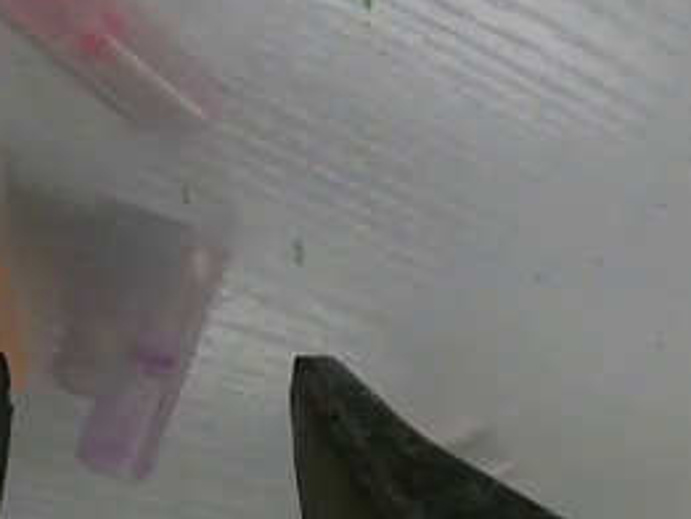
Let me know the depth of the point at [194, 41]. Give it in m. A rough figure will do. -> The point at [194, 41] sits about 0.15 m away.
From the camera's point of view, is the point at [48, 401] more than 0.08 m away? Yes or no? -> yes
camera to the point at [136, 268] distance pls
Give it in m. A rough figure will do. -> It's roughly 0.16 m from the lens.
